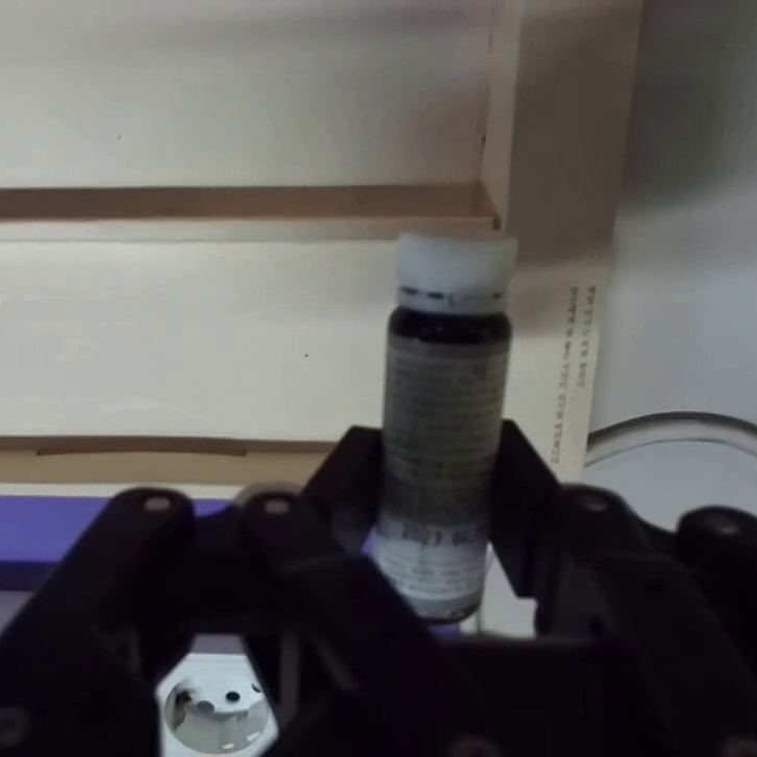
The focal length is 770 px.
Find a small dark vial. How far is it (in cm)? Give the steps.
Position in the image: (447, 421)
Edges: (382, 423), (500, 431)
Span in pixels = √((500 − 382)² + (431 − 423)²) = 118 px
Physical span ≈ 2.4 cm
Depth = focal length × physical span / span in pixels = 770 × 2.4 / 118 = 15.7 cm
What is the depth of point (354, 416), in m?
0.290
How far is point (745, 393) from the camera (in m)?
0.290
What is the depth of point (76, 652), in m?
0.090
